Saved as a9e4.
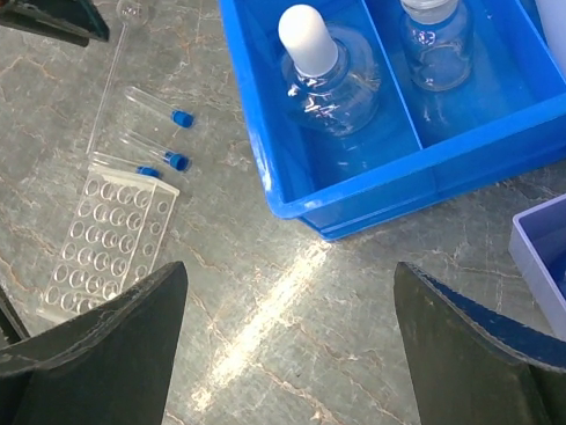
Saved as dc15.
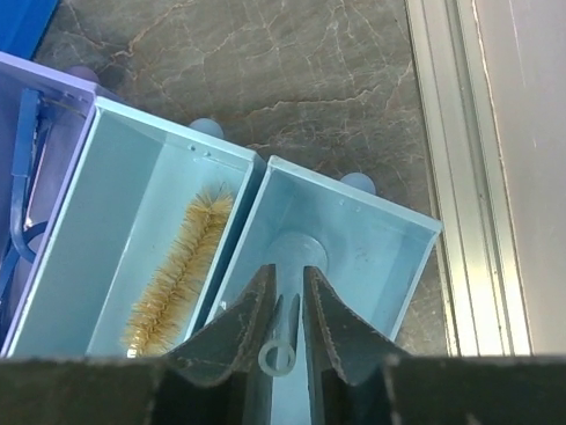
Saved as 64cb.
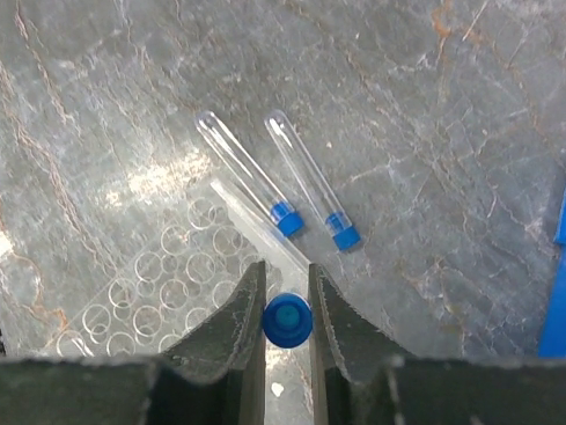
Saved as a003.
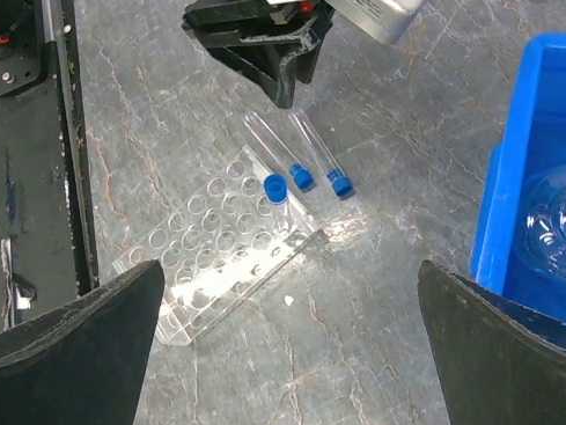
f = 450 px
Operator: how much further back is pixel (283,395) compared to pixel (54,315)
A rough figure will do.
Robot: 20 cm
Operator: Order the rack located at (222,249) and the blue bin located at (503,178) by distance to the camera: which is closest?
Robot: the blue bin
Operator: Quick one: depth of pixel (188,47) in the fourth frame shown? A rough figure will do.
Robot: 42 cm
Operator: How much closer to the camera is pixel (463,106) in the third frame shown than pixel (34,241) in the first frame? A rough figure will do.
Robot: 21 cm
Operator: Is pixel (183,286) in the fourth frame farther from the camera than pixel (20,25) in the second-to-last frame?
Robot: yes
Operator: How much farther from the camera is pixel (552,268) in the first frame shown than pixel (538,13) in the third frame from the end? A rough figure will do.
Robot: 5 cm
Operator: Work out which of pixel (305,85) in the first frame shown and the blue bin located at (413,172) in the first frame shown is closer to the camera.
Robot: the blue bin located at (413,172) in the first frame shown
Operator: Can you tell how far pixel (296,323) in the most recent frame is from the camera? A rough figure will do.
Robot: 32 cm
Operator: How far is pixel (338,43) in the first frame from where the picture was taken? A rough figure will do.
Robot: 29 cm
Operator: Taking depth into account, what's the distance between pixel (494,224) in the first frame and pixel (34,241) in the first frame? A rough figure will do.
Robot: 41 cm
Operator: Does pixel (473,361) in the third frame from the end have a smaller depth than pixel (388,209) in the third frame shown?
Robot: yes
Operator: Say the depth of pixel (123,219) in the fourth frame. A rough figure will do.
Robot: 39 cm
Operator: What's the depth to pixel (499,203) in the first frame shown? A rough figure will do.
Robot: 29 cm
